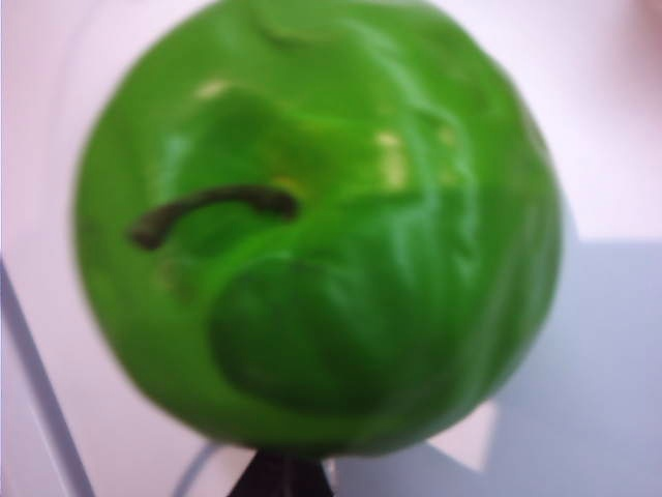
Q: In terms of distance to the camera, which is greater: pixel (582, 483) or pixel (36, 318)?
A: Pixel (36, 318).
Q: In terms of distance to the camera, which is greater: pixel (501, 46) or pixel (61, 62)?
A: Pixel (61, 62).
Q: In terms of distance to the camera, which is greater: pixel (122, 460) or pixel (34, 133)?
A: Pixel (34, 133).
